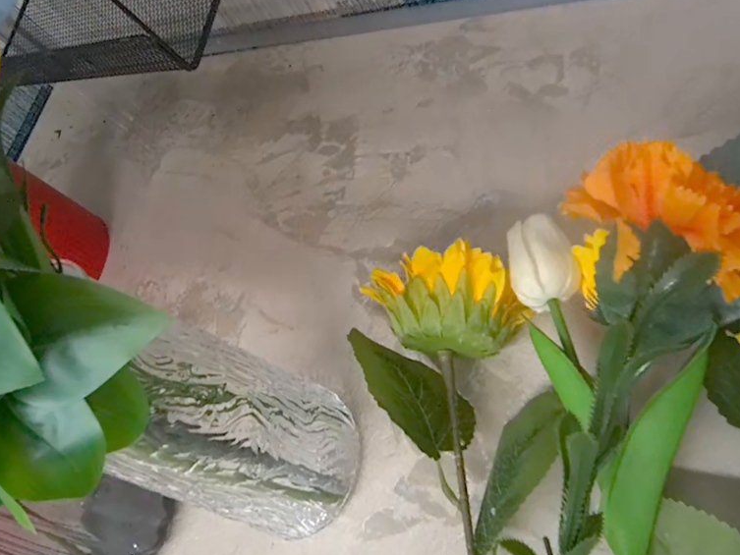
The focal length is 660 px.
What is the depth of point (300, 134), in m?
0.53
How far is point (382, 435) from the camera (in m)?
0.39
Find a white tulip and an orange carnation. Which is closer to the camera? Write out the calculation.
White tulip: at (543, 267), depth ≈ 32.1 cm
Orange carnation: at (648, 182), depth ≈ 24.9 cm
Comparison: 24.9 < 32.1
Answer: orange carnation
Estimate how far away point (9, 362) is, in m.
0.19
